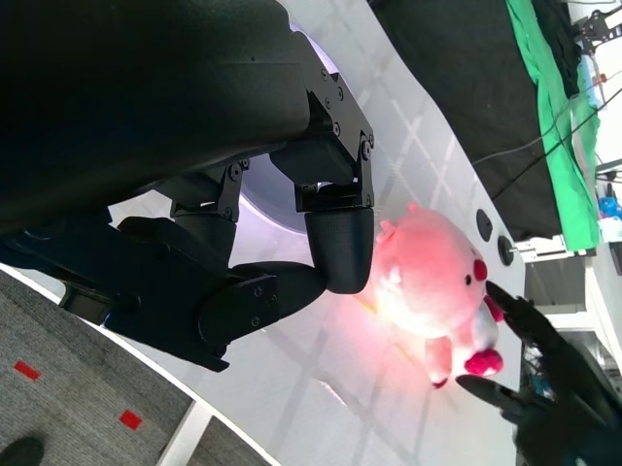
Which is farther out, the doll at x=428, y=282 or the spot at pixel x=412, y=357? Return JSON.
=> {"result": "spot at pixel x=412, y=357"}
